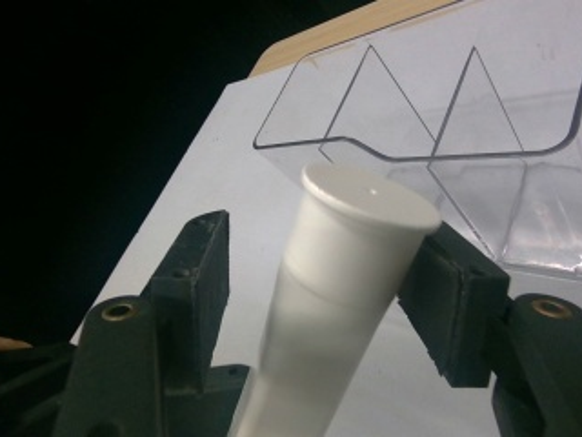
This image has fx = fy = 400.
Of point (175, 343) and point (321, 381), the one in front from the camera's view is point (175, 343).
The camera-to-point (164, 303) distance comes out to 6.7 cm.
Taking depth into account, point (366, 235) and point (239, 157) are 37.0 cm apart.
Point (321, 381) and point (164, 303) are 4.3 cm apart.
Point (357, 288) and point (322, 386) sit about 2.9 cm from each other.
